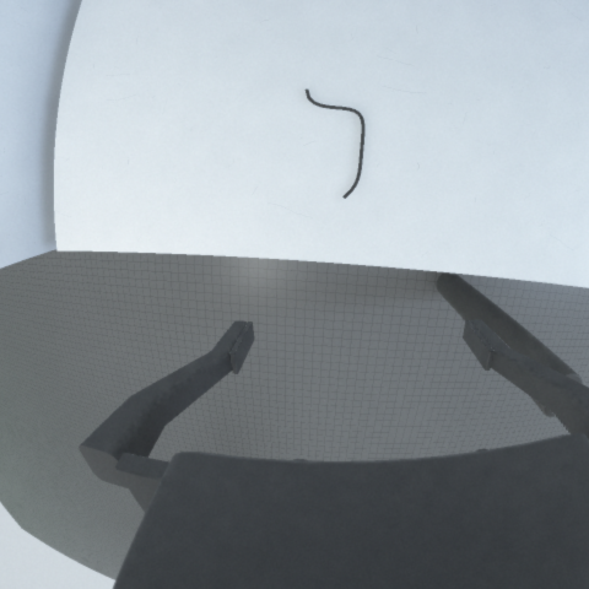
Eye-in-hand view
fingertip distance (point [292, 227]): 10.1 inches
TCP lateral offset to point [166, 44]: Left: 9.3 inches
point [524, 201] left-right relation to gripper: Right
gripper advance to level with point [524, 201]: 9.8 inches
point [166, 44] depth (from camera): 11.6 inches
